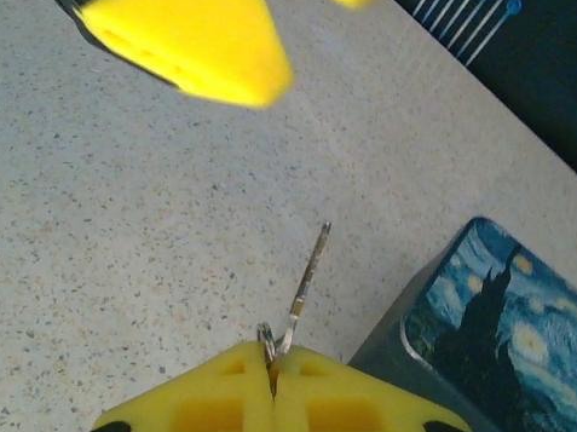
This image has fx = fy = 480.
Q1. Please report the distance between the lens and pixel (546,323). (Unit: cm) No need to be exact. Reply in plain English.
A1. It's roughly 28 cm from the lens.

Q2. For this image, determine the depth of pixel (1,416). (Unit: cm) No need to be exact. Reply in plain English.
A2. Estimated at 22 cm.

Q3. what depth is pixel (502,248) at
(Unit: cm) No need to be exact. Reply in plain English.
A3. Roughly 30 cm.

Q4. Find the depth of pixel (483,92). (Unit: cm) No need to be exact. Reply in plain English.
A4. I'd estimate 59 cm.

